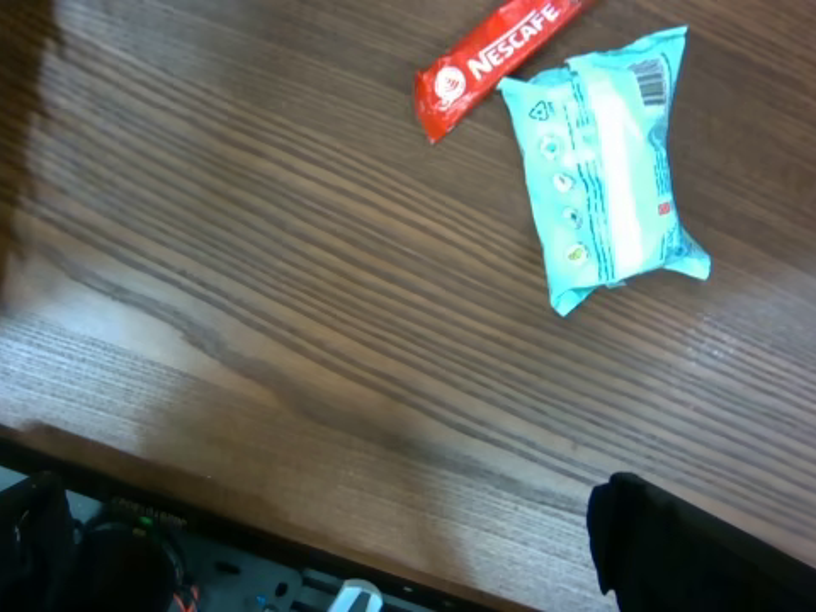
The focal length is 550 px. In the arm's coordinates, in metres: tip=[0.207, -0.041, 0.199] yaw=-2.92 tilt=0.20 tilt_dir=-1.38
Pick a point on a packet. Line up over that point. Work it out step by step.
Packet: at (592, 107)
Where the gripper would land: (335, 269)
Offset right in the image ≈ 0.115 m
Offset up in the image ≈ 0.083 m
Image right, in the arm's axes = (cos(yaw), sin(yaw)) = (cos(-2.92), sin(-2.92)) = (-0.976, -0.220)
Image up, in the arm's axes = (-sin(yaw), cos(yaw)) = (0.220, -0.976)
Move = offset right × image right + offset up × image up = 0.115 × (-0.976, -0.220) + 0.083 × (0.220, -0.976) = (-0.094, -0.106) m
Target = tip + move = (0.207, -0.041) + (-0.094, -0.106) = (0.113, -0.147) m
Length of the move = √((-0.094)² + (-0.106)²) = 0.142 m
Already lined up (within 0.02 m)? 0.142 ≥ 0.02, so no
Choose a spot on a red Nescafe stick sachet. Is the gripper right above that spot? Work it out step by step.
Red Nescafe stick sachet: at (456, 84)
Where the gripper would land: (335, 269)
Offset right in the image ≈ 0.059 m
Offset up in the image ≈ 0.095 m
Image right, in the arm's axes = (cos(yaw), sin(yaw)) = (cos(-2.92), sin(-2.92)) = (-0.976, -0.220)
Image up, in the arm's axes = (-sin(yaw), cos(yaw)) = (0.220, -0.976)
Move = offset right × image right + offset up × image up = 0.059 × (-0.976, -0.220) + 0.095 × (0.220, -0.976) = (-0.037, -0.106) m
Target = tip + move = (0.207, -0.041) + (-0.037, -0.106) = (0.170, -0.147) m
Length of the move = √((-0.037)² + (-0.106)²) = 0.112 m
Lined up (within 0.02 m)? 0.112 ≥ 0.02, so no
